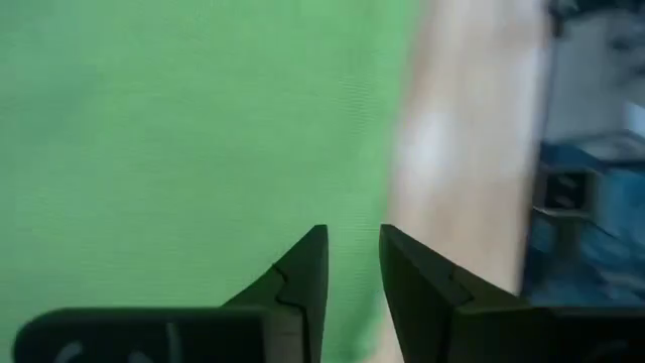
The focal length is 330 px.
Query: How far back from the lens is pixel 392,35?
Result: The camera is 21.6 centimetres from pixel 392,35.
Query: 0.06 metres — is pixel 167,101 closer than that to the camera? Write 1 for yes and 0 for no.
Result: 0
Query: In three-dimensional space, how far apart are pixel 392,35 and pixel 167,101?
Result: About 15.1 centimetres, straight-line.
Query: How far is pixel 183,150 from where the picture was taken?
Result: Roughly 13.8 centimetres from the viewpoint.
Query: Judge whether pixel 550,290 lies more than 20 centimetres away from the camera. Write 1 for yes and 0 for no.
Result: 1
